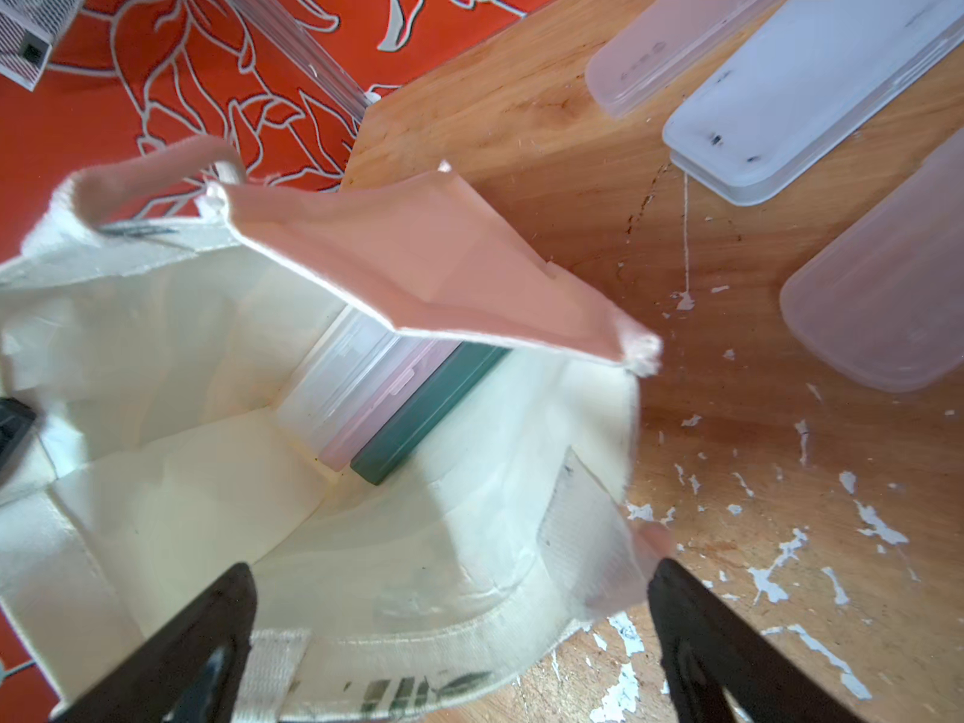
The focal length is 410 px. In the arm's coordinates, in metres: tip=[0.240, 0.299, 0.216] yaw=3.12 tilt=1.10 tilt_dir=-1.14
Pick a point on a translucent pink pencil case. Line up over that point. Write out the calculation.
Translucent pink pencil case: at (927, 282)
Where the gripper would land: (683, 578)
Offset right in the picture ≈ 0.136 m
Offset up in the picture ≈ 0.119 m
Picture right, in the arm's axes = (cos(yaw), sin(yaw)) = (cos(3.12), sin(3.12)) = (-1.000, 0.022)
Picture up, in the arm's axes = (-sin(yaw), cos(yaw)) = (-0.022, -1.000)
Move = offset right · picture right + offset up · picture up = 0.136 · (-1.000, 0.022) + 0.119 · (-0.022, -1.000) = (-0.139, -0.116) m
New position = tip + move = (0.240, 0.299) + (-0.139, -0.116) = (0.101, 0.183) m
Distance to move = √((-0.139)² + (-0.116)²) = 0.181 m
Already lined up (within 0.02 m)? 0.181 ≥ 0.02, so no
